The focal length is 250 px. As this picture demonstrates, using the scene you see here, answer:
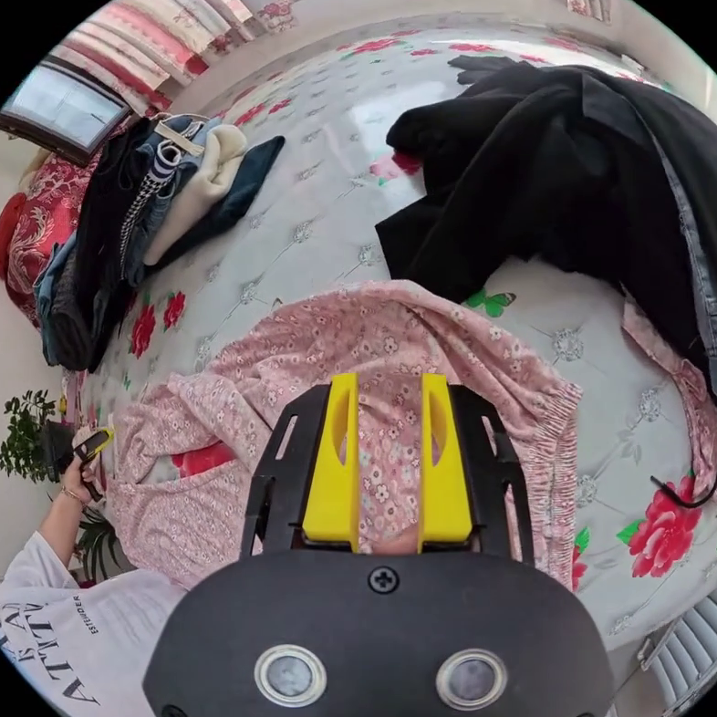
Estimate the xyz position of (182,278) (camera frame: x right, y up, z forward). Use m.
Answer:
(-0.535, 0.252, 0.658)

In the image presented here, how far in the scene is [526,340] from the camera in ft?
1.004

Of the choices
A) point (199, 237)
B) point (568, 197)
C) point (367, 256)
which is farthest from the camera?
point (199, 237)

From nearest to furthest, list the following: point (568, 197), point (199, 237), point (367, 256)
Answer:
point (568, 197) → point (367, 256) → point (199, 237)

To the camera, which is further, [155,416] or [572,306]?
[155,416]

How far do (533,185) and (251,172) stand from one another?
71.0 cm

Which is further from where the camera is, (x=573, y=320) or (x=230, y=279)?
(x=230, y=279)

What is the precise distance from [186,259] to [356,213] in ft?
1.913

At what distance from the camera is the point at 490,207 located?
282mm

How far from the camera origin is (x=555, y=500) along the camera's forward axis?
0.233 meters

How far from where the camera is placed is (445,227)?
30.6cm

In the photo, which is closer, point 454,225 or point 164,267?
point 454,225

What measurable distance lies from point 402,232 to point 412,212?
38 mm

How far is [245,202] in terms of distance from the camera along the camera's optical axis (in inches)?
23.13

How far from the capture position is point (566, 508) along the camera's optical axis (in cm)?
22.3

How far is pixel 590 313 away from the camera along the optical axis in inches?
10.86

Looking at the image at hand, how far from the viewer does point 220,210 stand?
0.571 m

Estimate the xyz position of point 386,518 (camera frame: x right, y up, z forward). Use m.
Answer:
(0.035, -0.207, 0.288)

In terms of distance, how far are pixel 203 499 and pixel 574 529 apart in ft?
2.227

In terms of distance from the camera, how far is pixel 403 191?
432mm

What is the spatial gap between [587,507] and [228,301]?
769mm

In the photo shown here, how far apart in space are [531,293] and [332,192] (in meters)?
0.448

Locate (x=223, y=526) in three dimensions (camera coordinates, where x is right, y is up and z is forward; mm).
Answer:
(-292, -344, 418)
